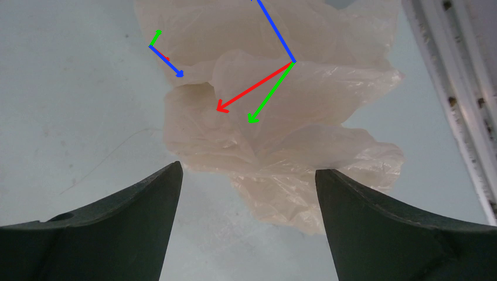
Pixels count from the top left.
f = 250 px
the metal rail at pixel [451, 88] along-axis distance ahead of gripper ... 10.4cm.
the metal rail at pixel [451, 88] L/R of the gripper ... Right.
